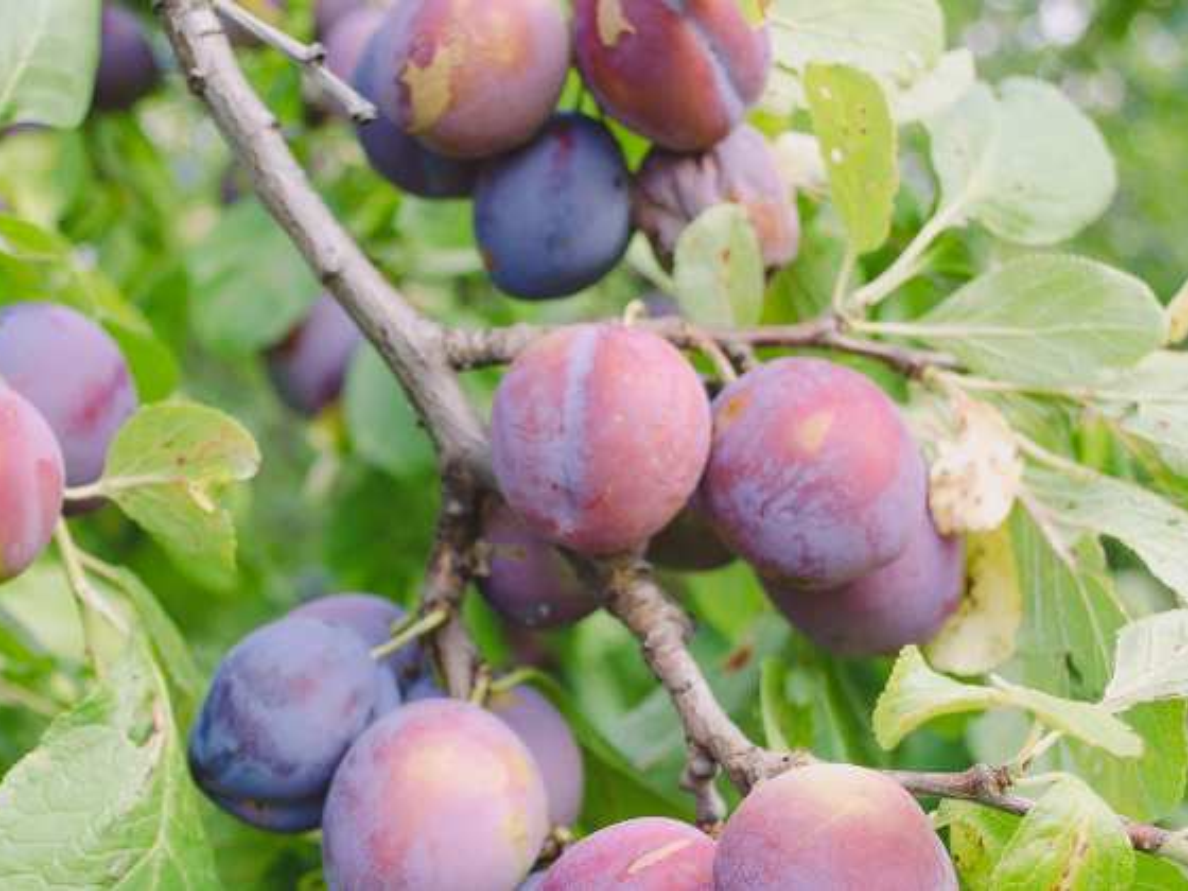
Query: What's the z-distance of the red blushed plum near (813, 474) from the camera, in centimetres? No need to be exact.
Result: roughly 50 centimetres
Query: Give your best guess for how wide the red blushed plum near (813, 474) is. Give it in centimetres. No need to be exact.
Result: roughly 4 centimetres
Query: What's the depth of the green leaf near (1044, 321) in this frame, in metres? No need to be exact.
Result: roughly 0.56 metres
